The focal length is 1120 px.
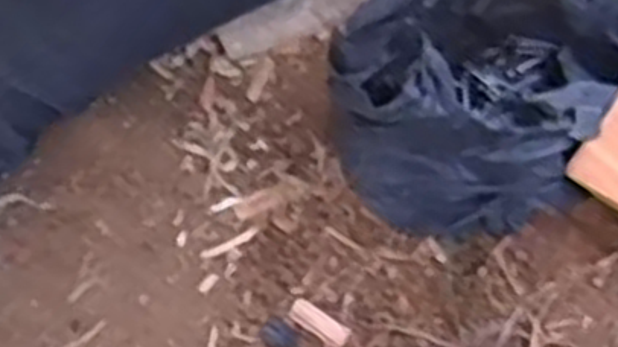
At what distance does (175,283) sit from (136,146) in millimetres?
147

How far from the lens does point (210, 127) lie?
97.5cm

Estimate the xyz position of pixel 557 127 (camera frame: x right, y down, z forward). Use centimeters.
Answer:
(17.9, -3.3, 81.4)

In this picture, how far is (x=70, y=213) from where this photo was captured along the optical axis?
958 mm

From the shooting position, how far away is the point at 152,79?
102.6 centimetres

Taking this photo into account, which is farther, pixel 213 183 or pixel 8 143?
pixel 213 183

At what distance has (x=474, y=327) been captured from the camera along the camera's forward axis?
0.85 m

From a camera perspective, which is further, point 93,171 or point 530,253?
point 93,171

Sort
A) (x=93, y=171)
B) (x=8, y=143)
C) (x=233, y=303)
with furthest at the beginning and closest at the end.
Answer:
(x=93, y=171), (x=233, y=303), (x=8, y=143)

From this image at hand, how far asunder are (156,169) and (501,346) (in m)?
0.33

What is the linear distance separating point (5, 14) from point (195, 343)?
28.8 cm

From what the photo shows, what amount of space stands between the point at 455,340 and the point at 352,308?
0.08 m

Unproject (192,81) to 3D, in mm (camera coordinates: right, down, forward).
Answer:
(-106, -83, 1017)

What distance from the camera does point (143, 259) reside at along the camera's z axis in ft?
3.01

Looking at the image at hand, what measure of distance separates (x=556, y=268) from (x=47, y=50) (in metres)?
0.40

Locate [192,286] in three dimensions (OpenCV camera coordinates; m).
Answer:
(-0.093, 0.091, 0.897)

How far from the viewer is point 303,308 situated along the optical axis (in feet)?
2.83

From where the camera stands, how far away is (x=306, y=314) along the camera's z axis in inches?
33.86

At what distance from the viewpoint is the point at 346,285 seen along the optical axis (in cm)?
87.1

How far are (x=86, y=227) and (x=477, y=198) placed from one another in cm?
33.0

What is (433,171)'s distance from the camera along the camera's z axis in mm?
851

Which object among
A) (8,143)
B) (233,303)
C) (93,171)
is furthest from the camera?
(93,171)
